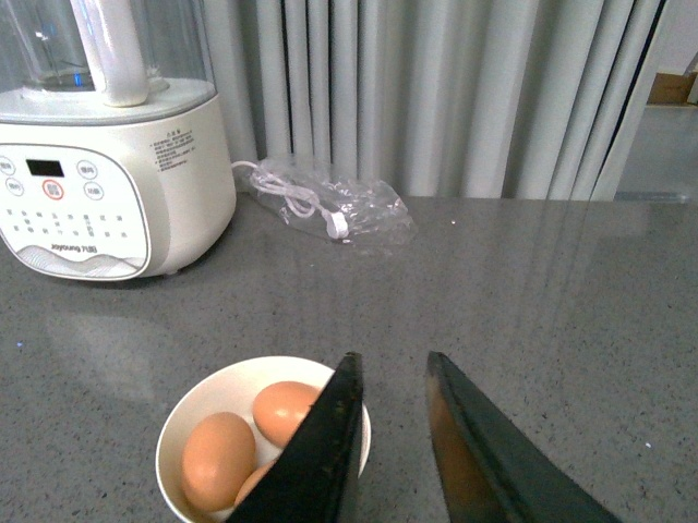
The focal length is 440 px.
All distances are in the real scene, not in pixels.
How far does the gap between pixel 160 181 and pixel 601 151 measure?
22.78 inches

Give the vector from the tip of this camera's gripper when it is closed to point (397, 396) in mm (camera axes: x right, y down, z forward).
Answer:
(28, 75, 225)

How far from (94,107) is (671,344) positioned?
0.541 meters

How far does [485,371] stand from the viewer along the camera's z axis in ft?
1.144

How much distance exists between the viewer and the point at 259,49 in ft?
1.812

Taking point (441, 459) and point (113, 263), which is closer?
point (441, 459)

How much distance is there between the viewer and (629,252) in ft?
1.697

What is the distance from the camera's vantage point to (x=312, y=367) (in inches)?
11.26

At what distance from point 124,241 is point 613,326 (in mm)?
455

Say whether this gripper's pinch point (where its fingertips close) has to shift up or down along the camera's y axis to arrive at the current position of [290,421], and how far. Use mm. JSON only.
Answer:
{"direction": "down", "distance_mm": 70}

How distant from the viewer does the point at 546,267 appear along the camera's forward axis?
487 mm

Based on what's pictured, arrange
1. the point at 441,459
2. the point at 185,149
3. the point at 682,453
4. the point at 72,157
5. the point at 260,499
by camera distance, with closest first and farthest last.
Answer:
1. the point at 260,499
2. the point at 441,459
3. the point at 682,453
4. the point at 72,157
5. the point at 185,149

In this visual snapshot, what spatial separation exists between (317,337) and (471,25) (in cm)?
44.6

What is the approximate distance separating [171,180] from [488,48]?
16.98 inches

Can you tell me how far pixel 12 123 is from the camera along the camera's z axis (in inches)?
13.90

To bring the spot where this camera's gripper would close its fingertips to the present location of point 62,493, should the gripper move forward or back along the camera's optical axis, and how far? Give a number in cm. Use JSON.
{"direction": "forward", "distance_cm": 15.9}

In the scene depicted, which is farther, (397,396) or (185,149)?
(185,149)

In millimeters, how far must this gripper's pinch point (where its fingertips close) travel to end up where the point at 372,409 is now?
230

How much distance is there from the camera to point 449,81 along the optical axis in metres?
0.572

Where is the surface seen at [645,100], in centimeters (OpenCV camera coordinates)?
(39.2, -22.1, 57.2)

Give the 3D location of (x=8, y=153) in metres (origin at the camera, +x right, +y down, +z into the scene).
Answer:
(-0.284, -0.094, 0.357)

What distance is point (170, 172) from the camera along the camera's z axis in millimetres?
391

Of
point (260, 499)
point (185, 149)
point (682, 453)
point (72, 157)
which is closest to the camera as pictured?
point (260, 499)

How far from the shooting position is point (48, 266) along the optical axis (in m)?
0.413

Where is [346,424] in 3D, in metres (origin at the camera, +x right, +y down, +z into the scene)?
(-0.001, 0.027, 0.075)

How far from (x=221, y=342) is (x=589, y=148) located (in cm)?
56.4

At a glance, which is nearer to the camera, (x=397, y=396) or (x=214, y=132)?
(x=397, y=396)
